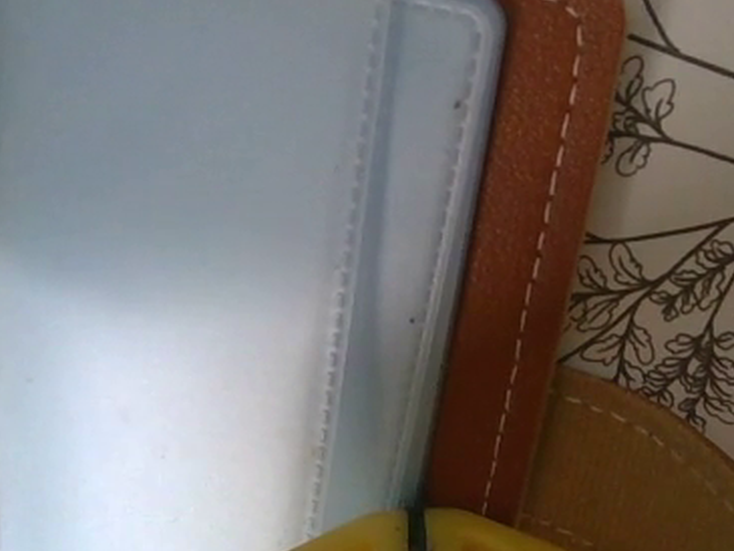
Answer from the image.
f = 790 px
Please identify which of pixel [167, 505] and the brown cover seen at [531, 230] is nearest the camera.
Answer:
Looks like the brown cover seen at [531, 230].
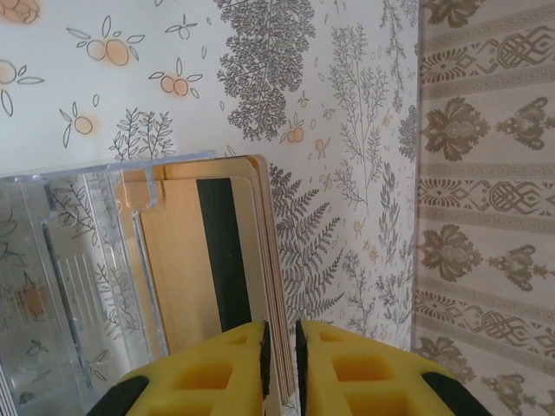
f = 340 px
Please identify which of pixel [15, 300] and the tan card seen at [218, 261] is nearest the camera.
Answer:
Looks like the tan card seen at [218, 261].
